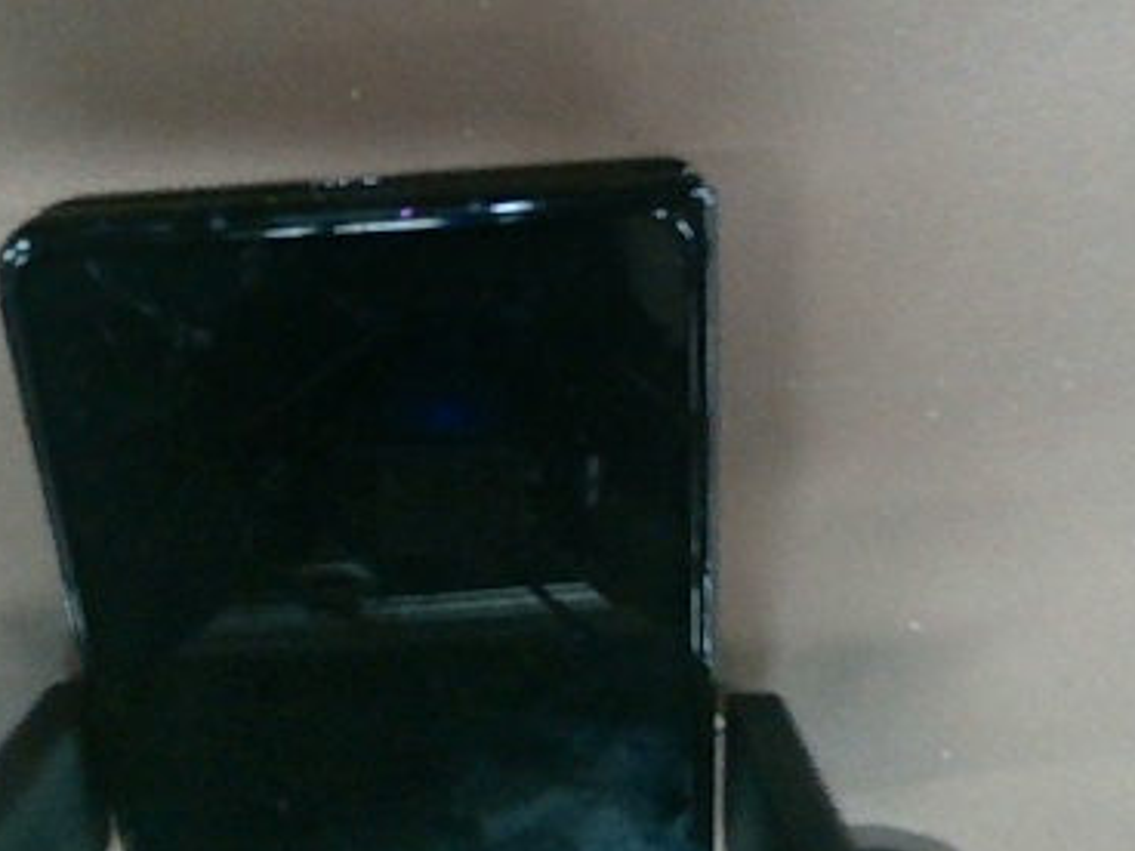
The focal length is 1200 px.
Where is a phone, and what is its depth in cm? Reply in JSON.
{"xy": [371, 433], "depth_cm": 12.4}
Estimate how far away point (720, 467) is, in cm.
13.8
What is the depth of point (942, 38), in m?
0.12
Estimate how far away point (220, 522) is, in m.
0.13
